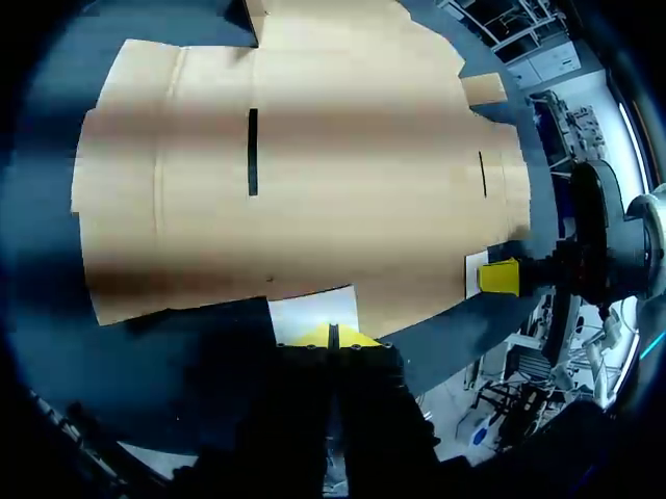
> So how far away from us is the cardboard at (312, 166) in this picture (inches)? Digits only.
4.1
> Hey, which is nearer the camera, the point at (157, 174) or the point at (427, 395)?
point at (157, 174)
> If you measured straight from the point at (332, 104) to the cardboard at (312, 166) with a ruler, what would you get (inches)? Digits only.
1.7
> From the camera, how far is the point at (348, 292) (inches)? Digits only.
4.3
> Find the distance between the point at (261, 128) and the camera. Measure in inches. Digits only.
3.7
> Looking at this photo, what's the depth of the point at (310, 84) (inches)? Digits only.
4.1
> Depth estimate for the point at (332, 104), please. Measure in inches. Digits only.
4.3
